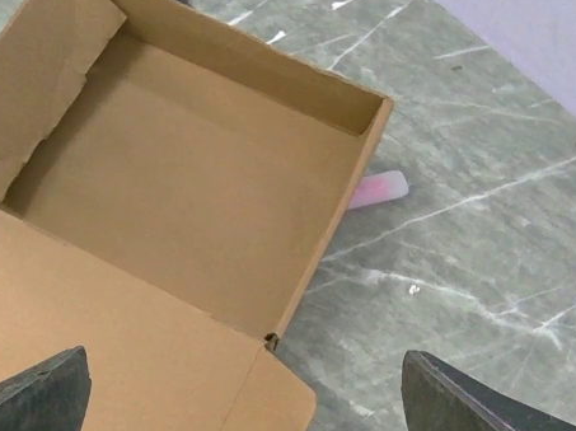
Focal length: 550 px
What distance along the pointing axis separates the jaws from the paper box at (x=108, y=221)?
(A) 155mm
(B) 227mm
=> (B) 227mm
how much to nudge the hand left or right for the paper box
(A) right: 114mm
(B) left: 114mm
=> (B) left: 114mm
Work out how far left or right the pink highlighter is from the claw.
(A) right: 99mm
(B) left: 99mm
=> (A) right: 99mm
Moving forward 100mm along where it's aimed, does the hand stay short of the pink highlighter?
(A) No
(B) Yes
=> (B) Yes
